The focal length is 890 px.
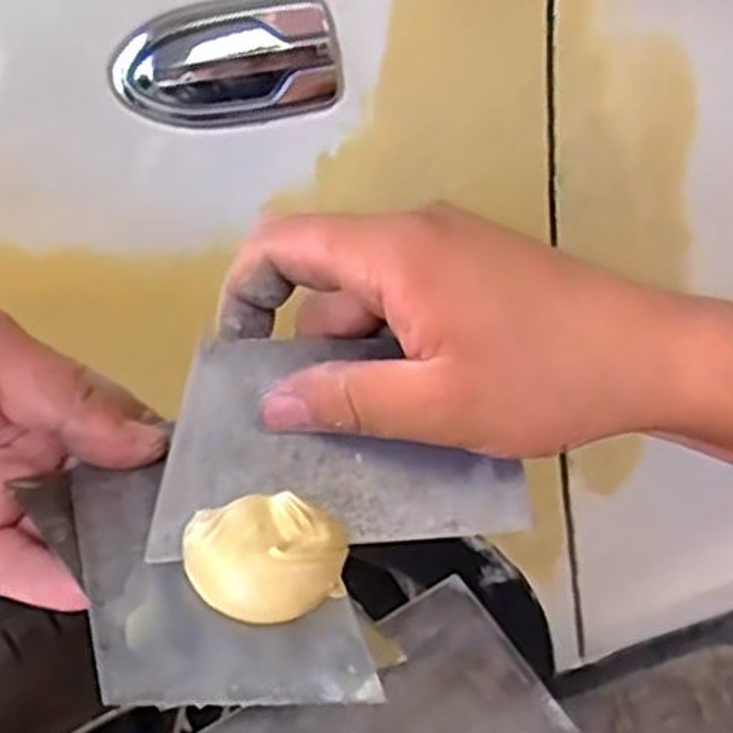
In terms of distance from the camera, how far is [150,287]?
1.643ft

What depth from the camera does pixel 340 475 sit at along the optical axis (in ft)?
1.013

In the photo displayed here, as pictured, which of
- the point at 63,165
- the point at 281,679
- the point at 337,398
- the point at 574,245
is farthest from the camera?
the point at 574,245

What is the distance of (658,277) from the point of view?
56.4 centimetres

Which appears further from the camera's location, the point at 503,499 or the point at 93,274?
the point at 93,274

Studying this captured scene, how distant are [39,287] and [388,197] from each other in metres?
0.192

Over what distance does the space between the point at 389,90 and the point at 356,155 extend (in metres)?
0.039

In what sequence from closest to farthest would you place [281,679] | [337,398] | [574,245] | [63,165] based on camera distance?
[281,679]
[337,398]
[63,165]
[574,245]

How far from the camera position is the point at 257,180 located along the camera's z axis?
0.494m

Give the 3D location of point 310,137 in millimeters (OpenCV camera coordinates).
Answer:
(-29, -124, 498)

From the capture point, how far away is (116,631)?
264 mm

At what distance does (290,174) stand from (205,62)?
0.069 meters

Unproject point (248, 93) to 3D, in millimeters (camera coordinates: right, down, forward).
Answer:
(-59, -141, 481)

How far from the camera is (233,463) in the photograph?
1.000 feet

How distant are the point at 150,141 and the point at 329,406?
247 millimetres

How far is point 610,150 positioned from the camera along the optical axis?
541 millimetres

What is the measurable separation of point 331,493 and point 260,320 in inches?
2.51

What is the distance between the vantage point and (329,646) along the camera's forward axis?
0.889 ft

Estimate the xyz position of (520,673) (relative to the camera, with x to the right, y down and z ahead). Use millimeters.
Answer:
(57, 115, 322)

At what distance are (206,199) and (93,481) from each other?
0.741ft

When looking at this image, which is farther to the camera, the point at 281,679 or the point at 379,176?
the point at 379,176

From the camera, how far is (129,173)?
48.7cm

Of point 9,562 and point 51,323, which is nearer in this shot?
point 9,562
